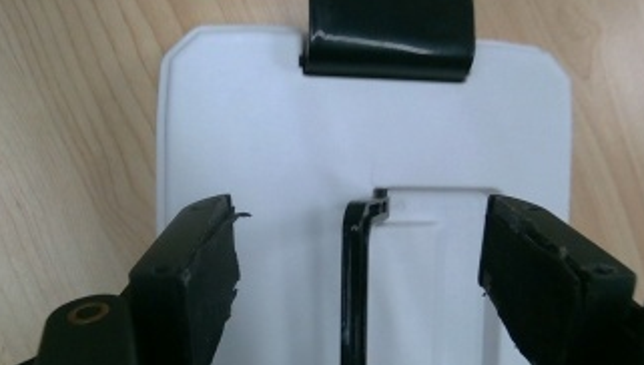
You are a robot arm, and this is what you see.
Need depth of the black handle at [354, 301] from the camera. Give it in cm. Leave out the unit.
14.7
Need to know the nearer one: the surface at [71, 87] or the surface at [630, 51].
surface at [71, 87]
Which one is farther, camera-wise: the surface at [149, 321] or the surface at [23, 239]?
surface at [23, 239]
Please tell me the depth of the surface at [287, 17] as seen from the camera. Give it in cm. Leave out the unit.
19.9
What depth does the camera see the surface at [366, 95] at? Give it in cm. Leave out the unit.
17.6
